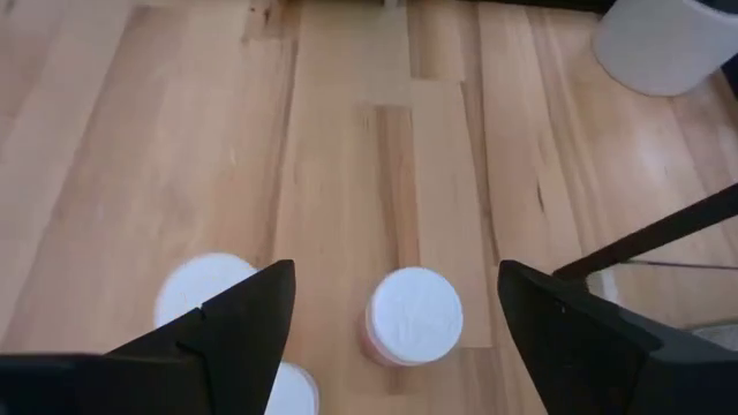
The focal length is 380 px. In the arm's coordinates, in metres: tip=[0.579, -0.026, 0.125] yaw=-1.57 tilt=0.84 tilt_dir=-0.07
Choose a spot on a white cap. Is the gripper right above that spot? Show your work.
White cap: pixel (416, 312)
Spot straight below the gripper: (385, 308)
Offset right in the picture: about 0.013 m
Offset up in the picture: about -0.001 m
Picture right, in the arm's axes = (cos(yaw), sin(yaw)) = (cos(-1.57), sin(-1.57)) = (0.001, -1.000)
Picture up, in the arm's axes = (-sin(yaw), cos(yaw)) = (1.000, 0.001)
Move = offset right * picture right + offset up * picture up = 0.013 * (0.001, -1.000) + (-0.001) * (1.000, 0.001) = (-0.001, -0.013) m
New position = tip + move = (0.579, -0.026) + (-0.001, -0.013) = (0.578, -0.039) m
Distance to move = sqrt((-0.001)^2 + (-0.013)^2) = 0.013 m
Lined up (within 0.02 m)? 0.013 < 0.02, so yes
